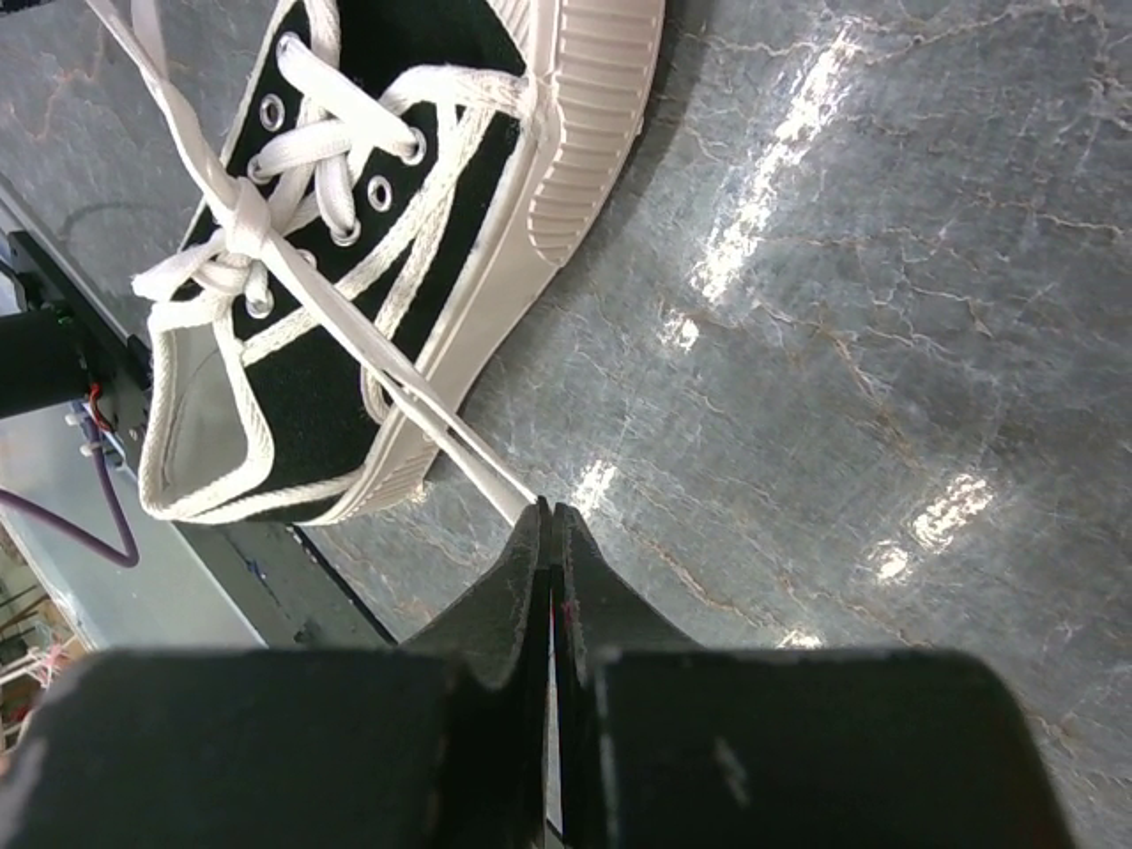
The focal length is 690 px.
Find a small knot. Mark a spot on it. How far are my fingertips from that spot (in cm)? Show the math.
Where the fingertips would meet: at (553, 523), depth ≈ 14.9 cm
Small knot: at (250, 229), depth ≈ 16.4 cm
Ahead = object depth - fingertip depth = 16.4 - 14.9 = 1.5 cm
Right of the fingertips ≈ -7.3 cm
Down from the fingertips ≈ -6.8 cm
Distance = √(ahead² + right² + down²) = √(1.5² + (-7.3)² + (-6.8)²) = 10.1 cm
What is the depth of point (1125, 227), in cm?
12.3
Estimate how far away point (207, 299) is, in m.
0.177
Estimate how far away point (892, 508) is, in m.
0.167
